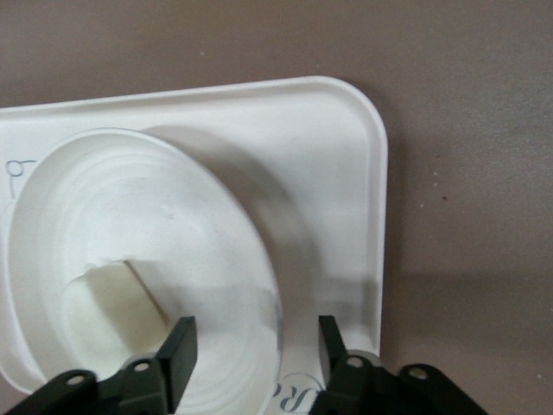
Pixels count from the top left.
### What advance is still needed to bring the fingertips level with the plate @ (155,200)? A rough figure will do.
The plate: 44 mm.

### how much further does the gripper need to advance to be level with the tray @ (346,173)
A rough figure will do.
Looks like 5 mm.

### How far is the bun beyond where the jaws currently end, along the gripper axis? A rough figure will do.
About 34 mm, forward only.

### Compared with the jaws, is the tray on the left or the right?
Right, no doubt.

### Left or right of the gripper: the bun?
Going by the photo, left.

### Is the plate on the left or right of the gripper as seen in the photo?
Easy: left.

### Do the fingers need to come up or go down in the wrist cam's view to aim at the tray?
Up, as the camera sees it.

